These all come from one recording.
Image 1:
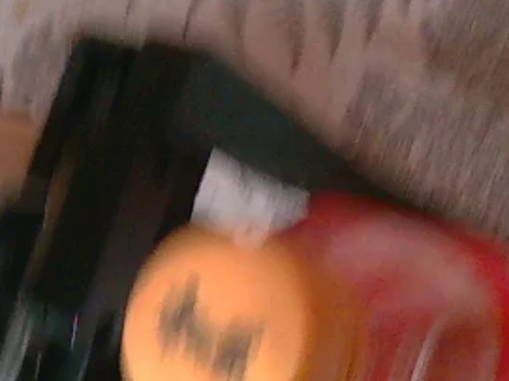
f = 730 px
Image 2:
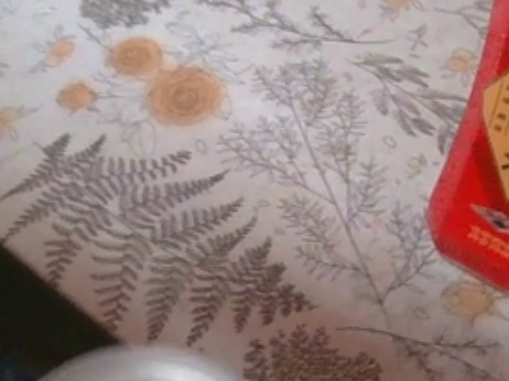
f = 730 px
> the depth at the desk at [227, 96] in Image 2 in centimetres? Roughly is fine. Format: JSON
{"answer_cm": 38}
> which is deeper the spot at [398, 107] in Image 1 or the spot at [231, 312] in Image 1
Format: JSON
{"answer": "spot at [398, 107] in Image 1"}
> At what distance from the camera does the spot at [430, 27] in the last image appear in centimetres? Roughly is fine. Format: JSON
{"answer_cm": 40}
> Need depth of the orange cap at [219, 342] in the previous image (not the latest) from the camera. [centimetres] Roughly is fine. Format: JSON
{"answer_cm": 9}
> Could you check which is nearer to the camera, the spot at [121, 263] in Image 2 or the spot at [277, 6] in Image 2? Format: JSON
{"answer": "spot at [121, 263] in Image 2"}
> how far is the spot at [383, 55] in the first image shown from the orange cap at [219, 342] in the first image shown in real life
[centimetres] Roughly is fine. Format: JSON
{"answer_cm": 27}
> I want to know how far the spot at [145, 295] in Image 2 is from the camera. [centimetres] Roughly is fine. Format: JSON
{"answer_cm": 31}
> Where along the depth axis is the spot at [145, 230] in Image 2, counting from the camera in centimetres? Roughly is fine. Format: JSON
{"answer_cm": 33}
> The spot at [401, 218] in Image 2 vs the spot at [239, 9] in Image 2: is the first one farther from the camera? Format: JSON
{"answer": false}
